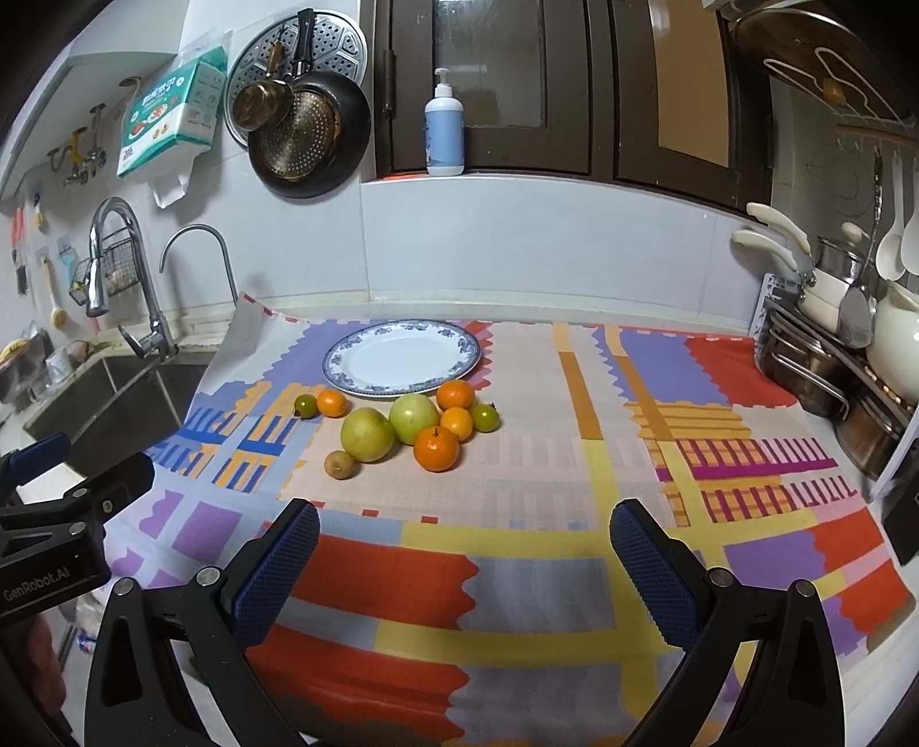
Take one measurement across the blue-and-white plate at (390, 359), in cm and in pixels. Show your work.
Real size ≈ 21.7 cm
Edge pixels: (322, 369), (479, 346)
Size in pixels = √((479 − 322)² + (369 − 346)²) = 159 px
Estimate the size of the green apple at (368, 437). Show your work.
Real size ≈ 5.0 cm
Edge pixels: (347, 415), (385, 454)
Size in pixels = √((385 − 347)² + (454 − 415)²) = 54 px
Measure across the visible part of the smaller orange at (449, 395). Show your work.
Real size ≈ 4.0 cm
Edge pixels: (436, 397), (474, 393)
Size in pixels = √((474 − 436)² + (397 − 393)²) = 38 px
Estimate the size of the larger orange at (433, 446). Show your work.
Real size ≈ 4.0 cm
Edge pixels: (418, 434), (454, 463)
Size in pixels = √((454 − 418)² + (463 − 434)²) = 46 px
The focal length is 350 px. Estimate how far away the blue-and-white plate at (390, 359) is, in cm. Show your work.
Depth = focal length × real size / size in pixels = 350 × 21.7 / 159 = 47.8 cm
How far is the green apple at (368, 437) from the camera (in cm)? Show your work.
Depth = focal length × real size / size in pixels = 350 × 5.0 / 54 = 32.4 cm
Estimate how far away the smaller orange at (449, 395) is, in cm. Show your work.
Depth = focal length × real size / size in pixels = 350 × 4.0 / 38 = 36.8 cm
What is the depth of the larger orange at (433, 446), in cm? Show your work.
Depth = focal length × real size / size in pixels = 350 × 4.0 / 46 = 30.4 cm
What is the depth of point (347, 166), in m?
0.435
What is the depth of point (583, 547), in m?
0.241
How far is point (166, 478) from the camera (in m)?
0.281
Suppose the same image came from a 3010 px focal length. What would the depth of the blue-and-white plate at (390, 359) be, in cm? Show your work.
Depth = focal length × real size / size in pixels = 3010 × 21.7 / 159 = 410.8 cm
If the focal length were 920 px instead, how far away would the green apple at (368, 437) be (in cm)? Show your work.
Depth = focal length × real size / size in pixels = 920 × 5.0 / 54 = 85.2 cm
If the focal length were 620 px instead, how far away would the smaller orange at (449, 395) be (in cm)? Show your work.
Depth = focal length × real size / size in pixels = 620 × 4.0 / 38 = 65.3 cm
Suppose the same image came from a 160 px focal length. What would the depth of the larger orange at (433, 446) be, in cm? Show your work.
Depth = focal length × real size / size in pixels = 160 × 4.0 / 46 = 13.9 cm
